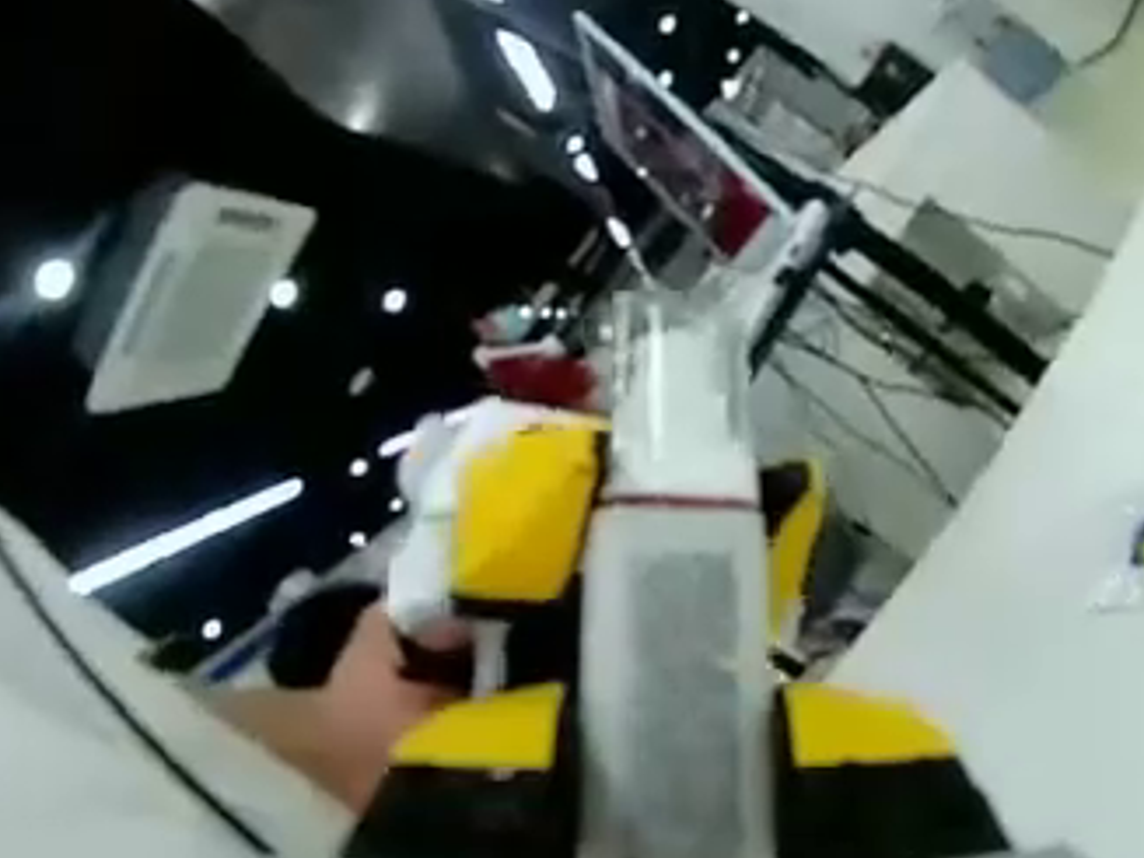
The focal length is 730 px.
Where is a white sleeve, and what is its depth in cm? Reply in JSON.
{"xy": [676, 761], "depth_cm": 9.5}
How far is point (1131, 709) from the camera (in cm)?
21.3
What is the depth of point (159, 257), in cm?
201.8
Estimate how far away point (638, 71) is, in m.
0.539
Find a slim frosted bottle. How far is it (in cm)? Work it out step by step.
Position in the image: (669, 691)
Endpoints: (578, 640), (767, 640)
Size in pixels = 767 - 578 = 189 px
Real size ~ 2.8 cm
Depth = focal length * real size / size in pixels = 730 * 2.8 / 189 = 10.8 cm
